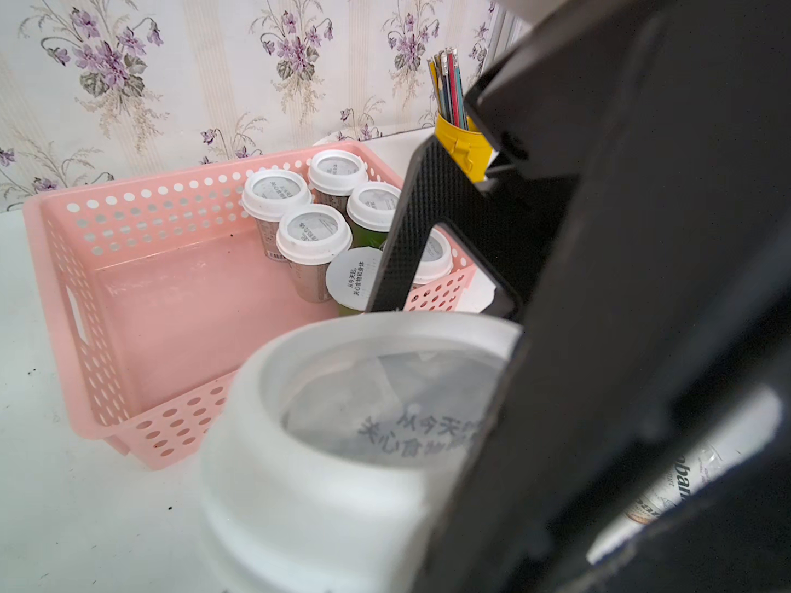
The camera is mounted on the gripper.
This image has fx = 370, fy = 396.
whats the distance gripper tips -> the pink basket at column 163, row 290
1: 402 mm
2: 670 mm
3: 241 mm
1

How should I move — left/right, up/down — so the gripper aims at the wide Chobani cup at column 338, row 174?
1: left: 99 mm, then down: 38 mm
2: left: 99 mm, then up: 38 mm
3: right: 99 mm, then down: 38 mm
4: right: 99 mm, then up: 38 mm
2

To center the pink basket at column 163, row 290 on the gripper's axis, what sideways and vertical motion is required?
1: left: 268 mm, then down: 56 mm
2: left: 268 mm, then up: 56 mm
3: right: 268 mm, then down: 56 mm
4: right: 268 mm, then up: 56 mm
1

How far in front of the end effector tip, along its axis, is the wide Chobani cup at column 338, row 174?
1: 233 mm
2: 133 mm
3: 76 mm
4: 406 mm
4

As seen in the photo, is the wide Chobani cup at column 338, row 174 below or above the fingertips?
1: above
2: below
1

